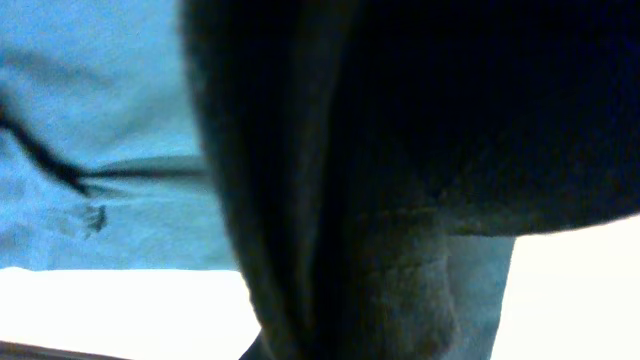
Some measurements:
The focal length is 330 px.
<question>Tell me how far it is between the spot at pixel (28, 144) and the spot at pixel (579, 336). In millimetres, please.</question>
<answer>393</answer>
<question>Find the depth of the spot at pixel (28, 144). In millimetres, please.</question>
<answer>183</answer>
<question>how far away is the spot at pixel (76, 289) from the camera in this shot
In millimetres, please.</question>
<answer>300</answer>
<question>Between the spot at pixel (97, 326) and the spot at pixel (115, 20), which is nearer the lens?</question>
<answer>spot at pixel (115, 20)</answer>
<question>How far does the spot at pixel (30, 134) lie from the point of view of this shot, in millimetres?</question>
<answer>182</answer>
